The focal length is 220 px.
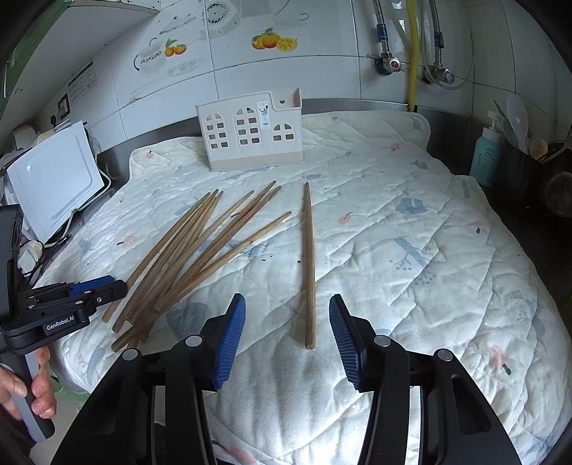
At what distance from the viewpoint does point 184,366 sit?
5.9 cm

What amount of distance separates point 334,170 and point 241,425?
36.2 cm

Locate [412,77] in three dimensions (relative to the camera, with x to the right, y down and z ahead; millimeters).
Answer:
(286, -358, 352)

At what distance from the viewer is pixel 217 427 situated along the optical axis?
91 mm

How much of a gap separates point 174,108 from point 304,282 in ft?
1.816

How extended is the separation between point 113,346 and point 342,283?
20.5 cm

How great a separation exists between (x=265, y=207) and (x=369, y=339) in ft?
0.748

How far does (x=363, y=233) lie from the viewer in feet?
0.722

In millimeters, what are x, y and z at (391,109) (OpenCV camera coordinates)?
(234, -277, 400)

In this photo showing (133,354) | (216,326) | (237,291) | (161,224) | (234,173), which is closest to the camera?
(133,354)

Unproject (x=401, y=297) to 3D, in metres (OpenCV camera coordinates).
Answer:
(0.091, 0.051, 0.154)

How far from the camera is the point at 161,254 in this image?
0.747 ft

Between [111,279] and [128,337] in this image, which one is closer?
[128,337]

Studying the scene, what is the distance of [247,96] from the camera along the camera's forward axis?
32.7 cm

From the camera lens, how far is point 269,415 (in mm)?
97

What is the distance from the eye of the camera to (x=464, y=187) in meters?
0.268

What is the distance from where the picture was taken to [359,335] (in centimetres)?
7.9

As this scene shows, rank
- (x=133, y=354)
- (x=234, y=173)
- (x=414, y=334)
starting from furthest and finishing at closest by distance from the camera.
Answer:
(x=234, y=173), (x=414, y=334), (x=133, y=354)

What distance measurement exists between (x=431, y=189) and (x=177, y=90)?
59.5 cm

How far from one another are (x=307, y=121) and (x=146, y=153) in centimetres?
43.3

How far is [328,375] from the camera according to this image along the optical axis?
0.380ft

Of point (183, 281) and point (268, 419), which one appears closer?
point (268, 419)

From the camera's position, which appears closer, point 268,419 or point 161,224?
point 268,419
